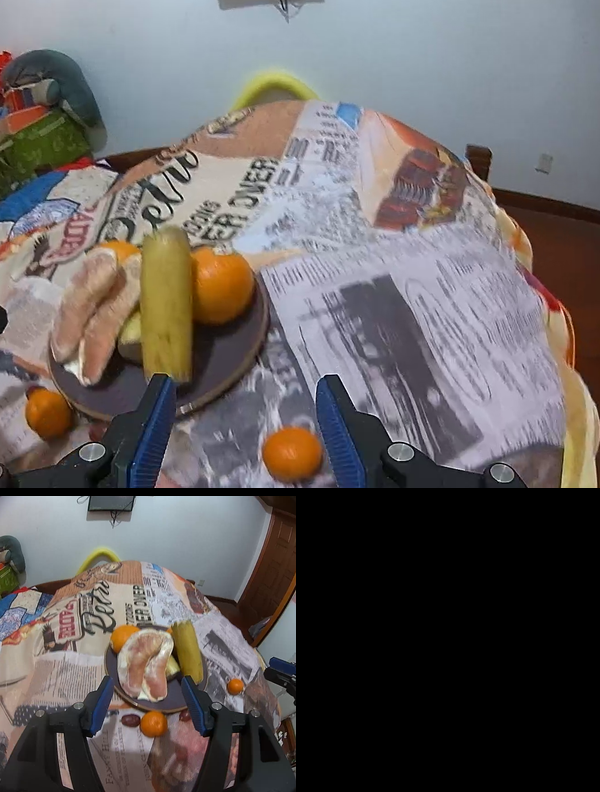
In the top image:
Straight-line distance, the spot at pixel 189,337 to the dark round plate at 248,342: 49 mm.
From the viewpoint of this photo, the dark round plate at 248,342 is 251 mm away.
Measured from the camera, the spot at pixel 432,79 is 1287 mm away.
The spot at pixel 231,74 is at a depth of 1379 mm.
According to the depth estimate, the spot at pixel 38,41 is 1240 mm from the camera.
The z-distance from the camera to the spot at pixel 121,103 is 1472 mm.
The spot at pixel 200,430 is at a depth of 199 mm.
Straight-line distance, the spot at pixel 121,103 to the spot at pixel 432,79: 1396 mm.
